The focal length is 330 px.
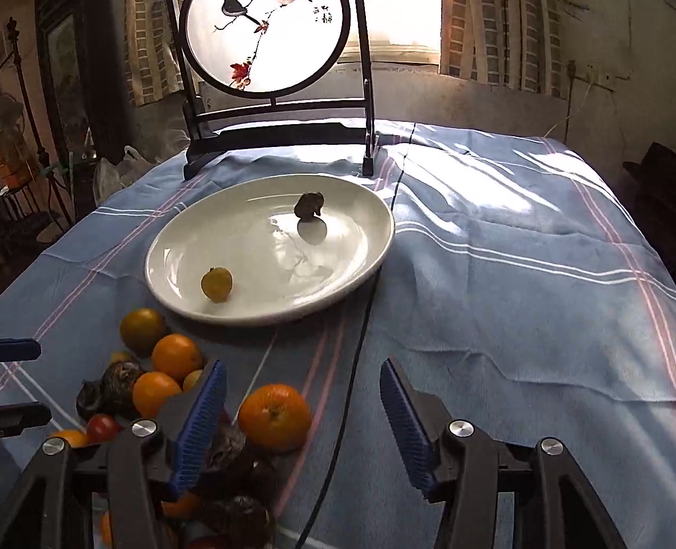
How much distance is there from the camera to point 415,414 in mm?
86

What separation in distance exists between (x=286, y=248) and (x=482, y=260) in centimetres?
20.4

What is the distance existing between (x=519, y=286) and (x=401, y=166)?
30.3cm

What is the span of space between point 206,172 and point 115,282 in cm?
30.7

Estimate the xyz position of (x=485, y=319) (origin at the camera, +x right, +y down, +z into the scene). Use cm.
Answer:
(12.3, 3.7, 25.3)

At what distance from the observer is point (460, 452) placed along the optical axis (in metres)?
0.07

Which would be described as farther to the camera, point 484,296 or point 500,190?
point 500,190

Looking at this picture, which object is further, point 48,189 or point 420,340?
point 48,189

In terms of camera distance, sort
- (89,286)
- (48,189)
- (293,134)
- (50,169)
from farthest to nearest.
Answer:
(48,189) > (50,169) > (293,134) > (89,286)

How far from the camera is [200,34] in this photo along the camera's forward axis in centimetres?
43.1

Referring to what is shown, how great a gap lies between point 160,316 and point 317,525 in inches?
8.04

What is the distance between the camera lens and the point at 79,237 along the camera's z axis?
16.04 inches

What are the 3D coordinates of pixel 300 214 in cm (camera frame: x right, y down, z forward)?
(-4.2, -6.8, 37.1)

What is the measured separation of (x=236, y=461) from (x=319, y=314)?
0.511ft

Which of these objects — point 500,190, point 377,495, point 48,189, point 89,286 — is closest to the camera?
point 377,495

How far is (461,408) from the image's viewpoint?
188mm

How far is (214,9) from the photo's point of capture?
40.1 centimetres

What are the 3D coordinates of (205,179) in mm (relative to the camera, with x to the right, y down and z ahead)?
(-229, -169, 526)

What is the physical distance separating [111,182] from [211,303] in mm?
1233

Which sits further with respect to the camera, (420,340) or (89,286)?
(89,286)

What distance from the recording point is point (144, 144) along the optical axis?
138.4cm

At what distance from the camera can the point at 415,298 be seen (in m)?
0.27

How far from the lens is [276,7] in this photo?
407 mm
